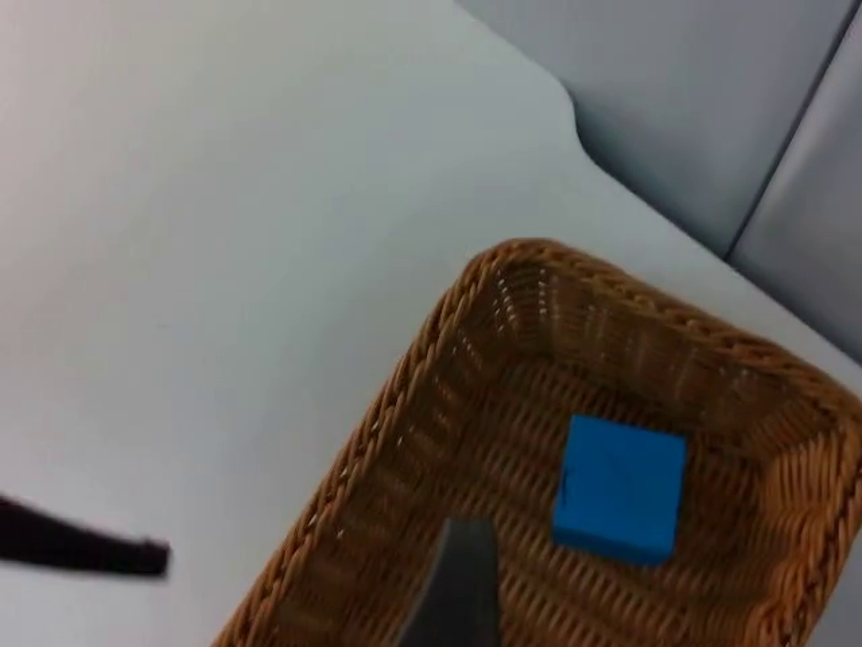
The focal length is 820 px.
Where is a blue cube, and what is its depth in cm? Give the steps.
Location: (621, 484)
Edge pixels: (608, 557), (633, 425)
Size in pixels = sqrt((633 - 608)^2 + (557 - 425)^2) = 134 px
Physical size ≈ 6.0 cm
Distance = focal length * physical size / size in pixels = 820 * 6.0 / 134 = 36.7 cm
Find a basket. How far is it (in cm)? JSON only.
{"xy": [543, 336], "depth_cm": 41.6}
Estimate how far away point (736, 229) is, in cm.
46.1
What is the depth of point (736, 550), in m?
0.378
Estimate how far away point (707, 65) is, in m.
0.388
